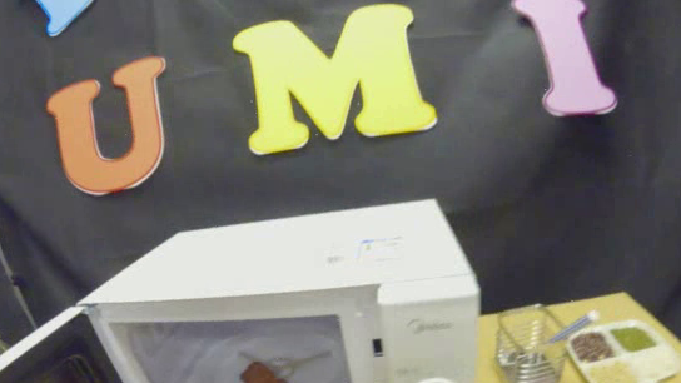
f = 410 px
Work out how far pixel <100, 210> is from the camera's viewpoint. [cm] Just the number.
78.2
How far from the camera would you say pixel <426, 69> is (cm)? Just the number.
73.3
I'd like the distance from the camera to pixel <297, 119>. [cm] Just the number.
76.9
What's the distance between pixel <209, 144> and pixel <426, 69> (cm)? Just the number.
45.6
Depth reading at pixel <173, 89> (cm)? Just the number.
75.0
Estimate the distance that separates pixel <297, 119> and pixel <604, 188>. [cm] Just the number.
64.6
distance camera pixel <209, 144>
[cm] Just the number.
76.9
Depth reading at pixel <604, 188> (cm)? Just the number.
70.0
